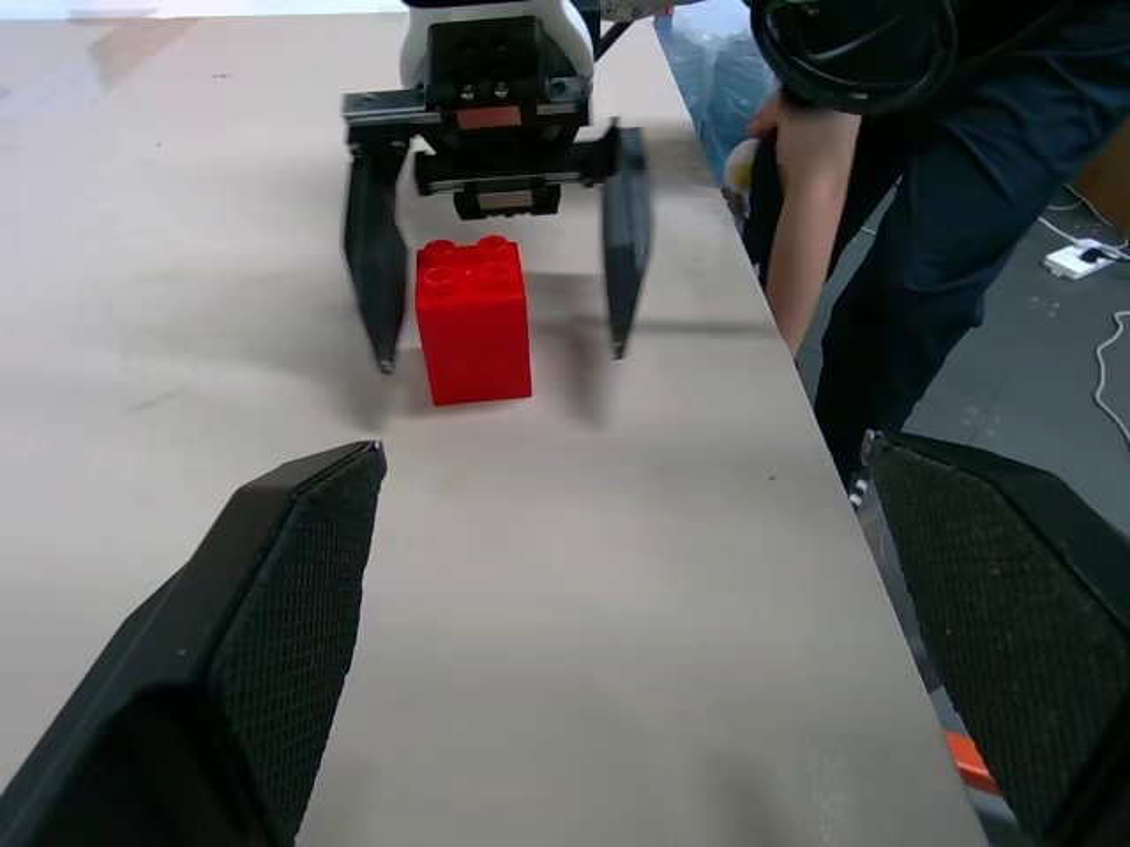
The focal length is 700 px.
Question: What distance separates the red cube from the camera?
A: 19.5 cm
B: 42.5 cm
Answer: A

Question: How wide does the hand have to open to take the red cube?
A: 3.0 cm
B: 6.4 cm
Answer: A

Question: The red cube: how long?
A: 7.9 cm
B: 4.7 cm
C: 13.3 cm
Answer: B

